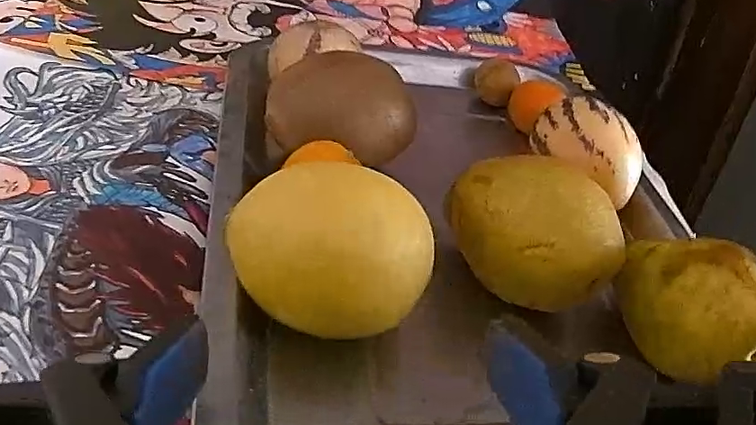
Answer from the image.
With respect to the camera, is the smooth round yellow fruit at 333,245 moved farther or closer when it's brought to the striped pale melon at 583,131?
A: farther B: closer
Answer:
A
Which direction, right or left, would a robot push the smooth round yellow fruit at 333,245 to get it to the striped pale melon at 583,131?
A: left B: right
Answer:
B
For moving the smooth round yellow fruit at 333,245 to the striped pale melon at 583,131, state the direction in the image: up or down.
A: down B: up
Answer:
B
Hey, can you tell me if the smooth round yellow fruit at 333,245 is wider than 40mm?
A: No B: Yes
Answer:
B
